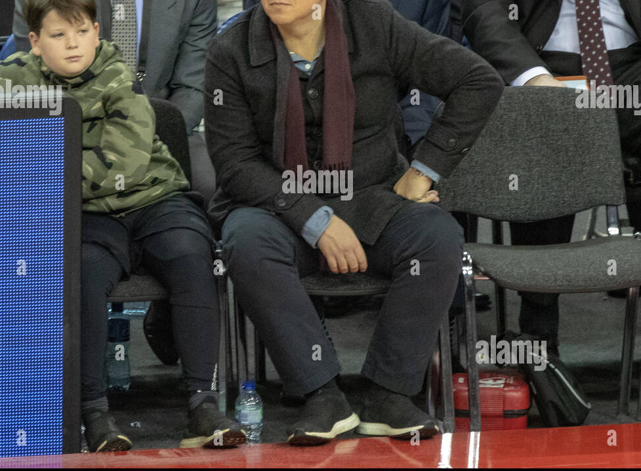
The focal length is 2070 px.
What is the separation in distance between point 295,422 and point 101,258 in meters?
0.70

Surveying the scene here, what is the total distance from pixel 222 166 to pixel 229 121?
12 cm

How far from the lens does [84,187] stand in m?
5.45

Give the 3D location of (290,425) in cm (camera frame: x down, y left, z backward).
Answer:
(54, 8, -590)

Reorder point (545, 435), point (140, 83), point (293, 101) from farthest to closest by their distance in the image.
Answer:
point (140, 83)
point (293, 101)
point (545, 435)

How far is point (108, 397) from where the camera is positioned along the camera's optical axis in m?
6.56

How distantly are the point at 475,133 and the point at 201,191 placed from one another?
1.08m

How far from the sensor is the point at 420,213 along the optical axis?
5.41 m

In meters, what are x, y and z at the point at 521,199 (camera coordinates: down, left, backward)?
(-0.11, -0.63, -6.50)

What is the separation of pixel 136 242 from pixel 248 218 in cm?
38

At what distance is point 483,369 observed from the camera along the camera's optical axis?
589 centimetres

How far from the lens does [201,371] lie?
5.28 metres

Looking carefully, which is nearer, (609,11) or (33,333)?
(33,333)

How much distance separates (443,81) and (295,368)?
109cm

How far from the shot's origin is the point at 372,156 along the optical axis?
573cm

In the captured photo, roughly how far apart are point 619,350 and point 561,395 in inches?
64.2

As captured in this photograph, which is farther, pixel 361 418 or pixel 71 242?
pixel 361 418

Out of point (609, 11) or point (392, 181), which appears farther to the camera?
point (609, 11)

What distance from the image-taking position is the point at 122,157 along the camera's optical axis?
214 inches

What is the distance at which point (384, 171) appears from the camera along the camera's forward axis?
19.0 ft

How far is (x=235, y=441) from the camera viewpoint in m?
4.83

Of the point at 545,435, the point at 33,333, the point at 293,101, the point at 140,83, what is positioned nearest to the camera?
the point at 33,333

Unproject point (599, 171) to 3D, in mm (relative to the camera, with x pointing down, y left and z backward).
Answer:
(-200, -876, -6503)
